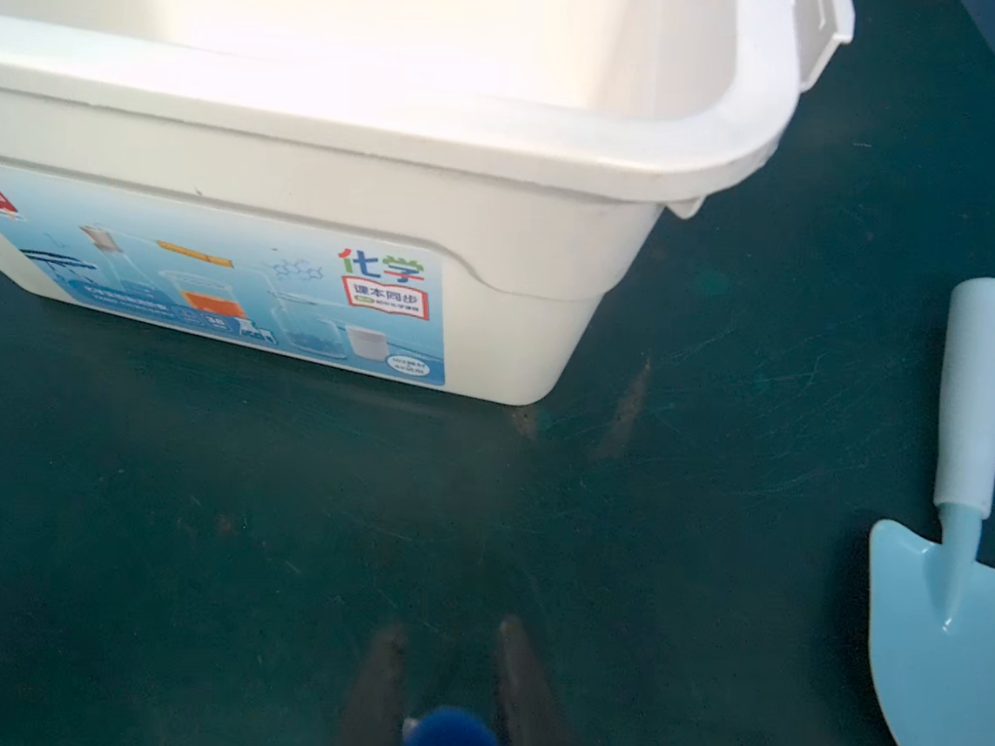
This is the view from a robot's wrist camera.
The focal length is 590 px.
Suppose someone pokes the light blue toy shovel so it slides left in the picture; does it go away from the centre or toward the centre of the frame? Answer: toward the centre
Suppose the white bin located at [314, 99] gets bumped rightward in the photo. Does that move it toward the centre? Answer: yes
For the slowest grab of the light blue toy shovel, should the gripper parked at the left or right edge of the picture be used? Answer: left
